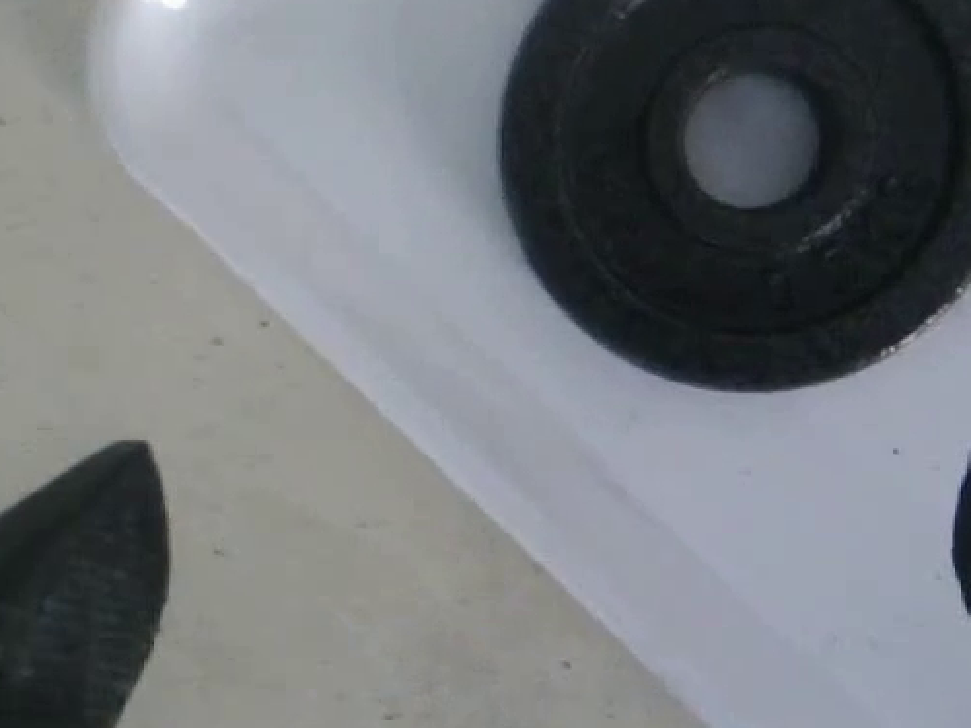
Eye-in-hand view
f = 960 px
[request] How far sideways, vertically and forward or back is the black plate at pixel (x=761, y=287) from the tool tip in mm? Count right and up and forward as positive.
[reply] [35, 6, 57]
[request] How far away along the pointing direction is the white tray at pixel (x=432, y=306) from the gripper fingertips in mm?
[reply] 72
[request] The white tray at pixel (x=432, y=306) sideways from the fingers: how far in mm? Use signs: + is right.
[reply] -26
